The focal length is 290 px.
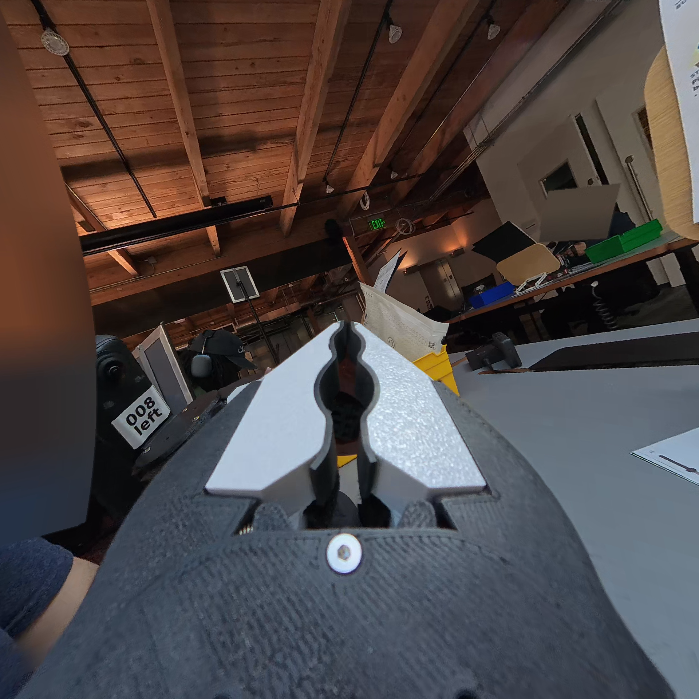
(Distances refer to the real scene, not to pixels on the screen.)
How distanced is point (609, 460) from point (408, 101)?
4345 millimetres

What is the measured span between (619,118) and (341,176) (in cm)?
351.3

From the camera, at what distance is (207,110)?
9.061ft

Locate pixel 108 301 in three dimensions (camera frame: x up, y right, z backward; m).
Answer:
(0.732, -3.652, -4.448)

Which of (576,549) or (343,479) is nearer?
(576,549)

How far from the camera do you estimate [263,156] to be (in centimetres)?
363.9

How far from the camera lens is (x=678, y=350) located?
0.372 meters

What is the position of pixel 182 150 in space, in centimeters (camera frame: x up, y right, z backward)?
(207.8, -175.1, -306.9)

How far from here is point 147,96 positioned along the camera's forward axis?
2435 mm

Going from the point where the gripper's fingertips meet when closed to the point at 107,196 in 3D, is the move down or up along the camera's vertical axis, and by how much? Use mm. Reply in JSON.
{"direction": "up", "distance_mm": 1677}

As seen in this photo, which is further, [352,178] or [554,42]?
[352,178]

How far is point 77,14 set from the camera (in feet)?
5.980

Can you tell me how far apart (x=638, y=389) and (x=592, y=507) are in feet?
0.654

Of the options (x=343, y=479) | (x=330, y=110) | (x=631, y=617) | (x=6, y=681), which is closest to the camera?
(x=631, y=617)

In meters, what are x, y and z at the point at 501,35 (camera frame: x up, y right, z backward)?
(3.611, 1.744, -3.372)

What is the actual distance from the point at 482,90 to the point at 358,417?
5380mm

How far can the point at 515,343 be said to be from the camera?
248.0 cm

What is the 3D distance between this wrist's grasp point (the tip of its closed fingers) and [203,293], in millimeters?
5446

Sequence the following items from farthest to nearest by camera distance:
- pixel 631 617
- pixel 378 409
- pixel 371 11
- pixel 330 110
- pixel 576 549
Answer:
pixel 330 110, pixel 371 11, pixel 631 617, pixel 378 409, pixel 576 549

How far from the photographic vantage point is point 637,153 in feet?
10.842

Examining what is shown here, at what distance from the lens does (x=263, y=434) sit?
7.7 cm

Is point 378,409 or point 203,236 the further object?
point 203,236

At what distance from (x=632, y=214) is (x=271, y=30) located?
4.305m

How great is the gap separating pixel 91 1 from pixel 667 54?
3.035m

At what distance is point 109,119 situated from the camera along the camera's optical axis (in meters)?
2.477

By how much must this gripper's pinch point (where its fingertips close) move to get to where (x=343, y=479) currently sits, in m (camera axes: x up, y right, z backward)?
(-0.203, -0.007, -0.275)

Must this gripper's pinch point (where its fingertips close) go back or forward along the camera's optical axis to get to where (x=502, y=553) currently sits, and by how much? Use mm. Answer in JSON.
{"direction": "back", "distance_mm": 100}
